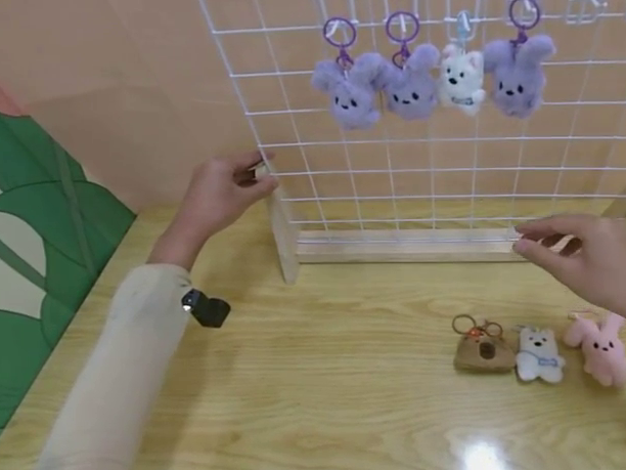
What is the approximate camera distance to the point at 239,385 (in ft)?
2.019

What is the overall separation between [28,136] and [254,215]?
323mm

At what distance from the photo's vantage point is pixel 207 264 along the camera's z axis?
2.514 feet

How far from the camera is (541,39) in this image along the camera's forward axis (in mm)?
361

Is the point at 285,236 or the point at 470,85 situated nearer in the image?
the point at 470,85

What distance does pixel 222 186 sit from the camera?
1.755 ft

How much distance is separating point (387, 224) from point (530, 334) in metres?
0.250

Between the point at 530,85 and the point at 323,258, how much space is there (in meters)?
0.398

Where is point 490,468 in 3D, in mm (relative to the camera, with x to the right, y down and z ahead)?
(178, 260, 486)

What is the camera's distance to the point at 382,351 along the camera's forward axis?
0.603 metres

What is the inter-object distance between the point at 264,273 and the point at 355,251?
0.137 m

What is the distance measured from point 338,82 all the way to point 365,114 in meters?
0.041

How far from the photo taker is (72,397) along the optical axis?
42.5cm

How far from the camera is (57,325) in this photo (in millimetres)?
704

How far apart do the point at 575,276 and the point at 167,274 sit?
14.27 inches

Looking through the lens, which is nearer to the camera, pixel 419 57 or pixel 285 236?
pixel 419 57

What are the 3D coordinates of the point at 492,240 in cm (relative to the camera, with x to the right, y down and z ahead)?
(24.7, 0.9, 64.4)

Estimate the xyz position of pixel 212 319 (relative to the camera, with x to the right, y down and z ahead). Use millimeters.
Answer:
(-99, 95, 531)

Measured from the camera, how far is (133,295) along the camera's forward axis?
462 mm

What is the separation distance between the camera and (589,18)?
37.0 centimetres
